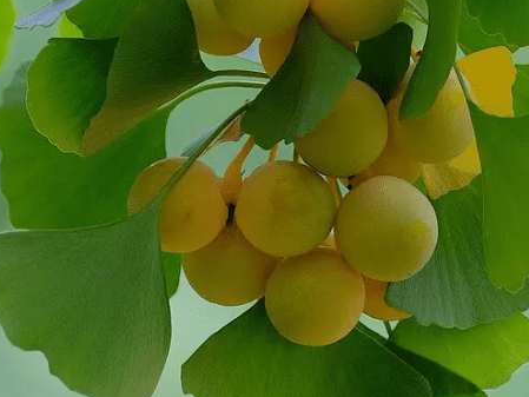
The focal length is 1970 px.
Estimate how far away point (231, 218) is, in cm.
47.0
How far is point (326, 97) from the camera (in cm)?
43.2
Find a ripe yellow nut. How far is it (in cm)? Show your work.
Pixel: (387, 229)
Edge pixels: (362, 183), (410, 273)
Size in the image = √((410 − 362)² + (273 − 183)²) = 102 px
Real size ≈ 2.3 cm
Distance = focal length × real size ÷ size in the image = 1970 × 2.3 ÷ 102 = 44.4 cm
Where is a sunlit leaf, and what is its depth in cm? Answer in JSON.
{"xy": [299, 394], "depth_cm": 47.4}
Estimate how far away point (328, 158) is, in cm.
44.7
